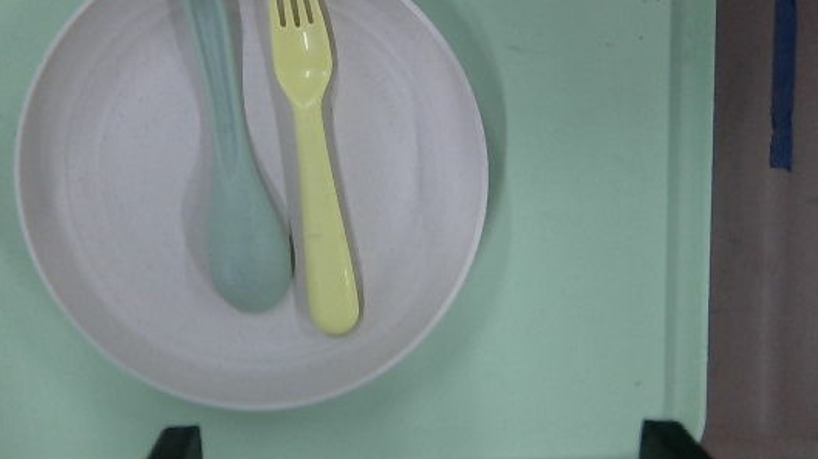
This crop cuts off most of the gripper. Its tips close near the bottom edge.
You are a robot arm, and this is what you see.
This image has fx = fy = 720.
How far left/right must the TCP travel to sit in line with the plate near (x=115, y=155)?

12.3 cm to the left

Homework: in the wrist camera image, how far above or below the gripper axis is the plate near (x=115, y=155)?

5.4 cm up

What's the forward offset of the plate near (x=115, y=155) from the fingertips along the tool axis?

16.2 cm

